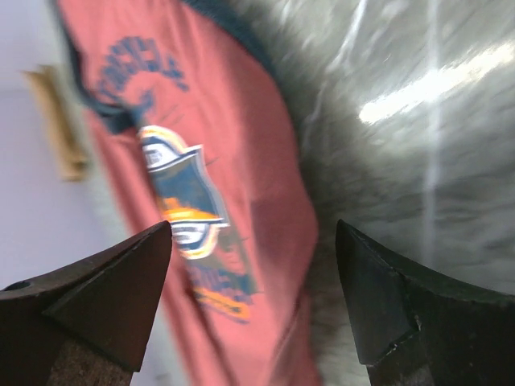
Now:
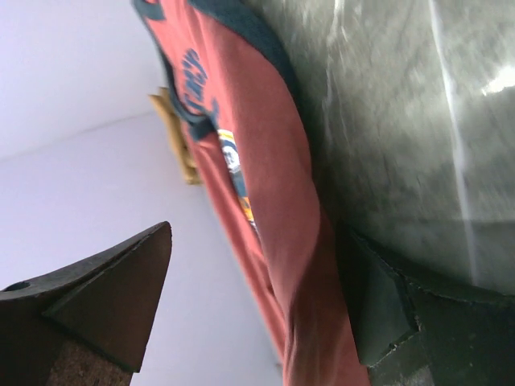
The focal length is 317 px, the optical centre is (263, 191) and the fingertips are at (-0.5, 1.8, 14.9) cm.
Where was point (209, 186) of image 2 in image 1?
[115, 183]
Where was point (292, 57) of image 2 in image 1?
[278, 74]
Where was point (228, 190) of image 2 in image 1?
[145, 189]
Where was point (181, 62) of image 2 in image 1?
[108, 47]
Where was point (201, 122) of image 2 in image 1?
[120, 115]
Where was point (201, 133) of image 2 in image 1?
[120, 126]
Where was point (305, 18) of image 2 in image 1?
[306, 45]
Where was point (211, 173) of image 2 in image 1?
[122, 170]
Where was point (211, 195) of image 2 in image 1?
[115, 193]
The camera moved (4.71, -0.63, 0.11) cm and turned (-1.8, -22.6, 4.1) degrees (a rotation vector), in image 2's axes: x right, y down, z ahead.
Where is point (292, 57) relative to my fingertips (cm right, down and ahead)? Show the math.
Match in image 1: (278, 74)
Lens distortion: small
Corrected for the turn = (278, 74) rotated by (1.8, 22.6, -4.1) degrees = (404, 44)
Shift in x = 404 - 292 = 112 px
Pixels from centre = 404 - 263 = 141 px
Depth = (focal length * move right - pixels from centre * move ahead) / shift = (317 * 4.71 - 141 * 0.11) / 112 = (1493.07 - 15.51) / 112 = 1477.56 / 112 = 13.2 cm
Right of the camera = (x - centre x) * depth / focal length = (292 - 263) * 13.2 / 317 = 1.2 cm
Down from the camera = (y - centre y) * depth / focal length = (57 - 191) * 13.2 / 317 = -5.6 cm
From the fingertips = (right, down, depth) - fingertips = (1.2, -5.6, 13.2) - (-0.5, 1.8, 14.9) = (1.7, -7.4, -1.7) cm
Between the fingers? no
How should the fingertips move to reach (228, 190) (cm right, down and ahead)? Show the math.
Match in image 1: (145, 189)
Lens distortion: small
Corrected for the turn = (145, 189) rotated by (1.8, 22.6, -4.1) degrees = (275, 183)
Shift in x = 275 - 228 = 47 px
Pixels from centre = 275 - 263 = 12 px
Depth = (focal length * move right - pixels from centre * move ahead) / shift = (317 * 4.71 - 12 * 0.11) / 47 = (1493.07 - 1.32) / 47 = 1491.75 / 47 = 31.7 cm
Right of the camera = (x - centre x) * depth / focal length = (228 - 263) * 31.7 / 317 = -3.5 cm
Down from the camera = (y - centre y) * depth / focal length = (190 - 191) * 31.7 / 317 = -0.1 cm
From the fingertips = (right, down, depth) - fingertips = (-3.5, -0.1, 31.7) - (-0.5, 1.8, 14.9) = (-3.0, -1.9, 16.8) cm
Between the fingers? no
